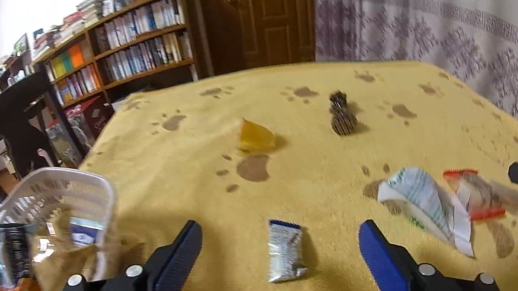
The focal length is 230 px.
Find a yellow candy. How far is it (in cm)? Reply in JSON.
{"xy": [257, 139], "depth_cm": 25.9}
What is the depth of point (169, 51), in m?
1.340
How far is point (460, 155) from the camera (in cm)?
23.6
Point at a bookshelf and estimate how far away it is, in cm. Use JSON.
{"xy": [130, 40], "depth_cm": 122.5}
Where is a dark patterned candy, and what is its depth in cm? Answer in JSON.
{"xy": [343, 121], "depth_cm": 27.3}
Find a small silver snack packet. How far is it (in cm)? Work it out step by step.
Location: (286, 251)
Opposite edges: (268, 251), (302, 251)
Apparent span = 302 - 268 = 34 px
Actual span: about 2.5 cm
Distance from the camera = focal length * actual span / apparent span = 230 * 2.5 / 34 = 16.9 cm
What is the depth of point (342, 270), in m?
0.157
